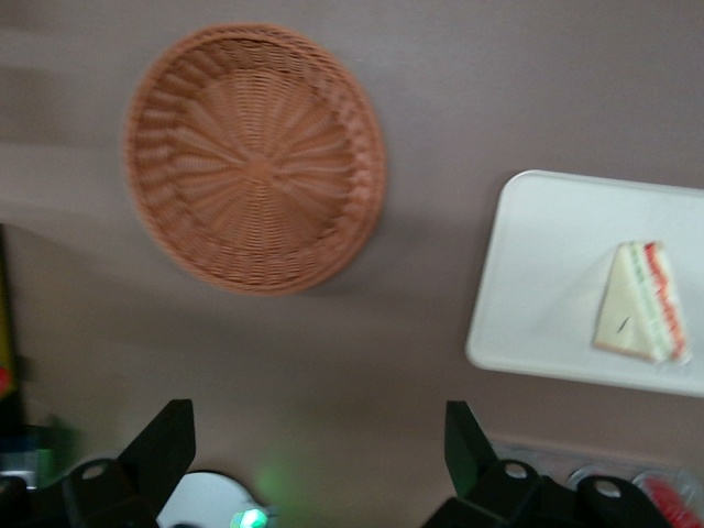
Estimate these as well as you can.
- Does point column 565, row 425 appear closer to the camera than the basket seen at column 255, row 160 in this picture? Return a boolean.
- false
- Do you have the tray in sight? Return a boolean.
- true
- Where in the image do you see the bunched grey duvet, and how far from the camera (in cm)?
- I don't see any bunched grey duvet in this image.
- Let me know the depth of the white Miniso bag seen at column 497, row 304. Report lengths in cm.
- The camera can't see the white Miniso bag from here.
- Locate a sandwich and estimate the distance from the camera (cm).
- column 640, row 303, 54.3 cm
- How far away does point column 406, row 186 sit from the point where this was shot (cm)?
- approx. 51.8 cm
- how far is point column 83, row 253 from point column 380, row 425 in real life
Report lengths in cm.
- approx. 48.3 cm
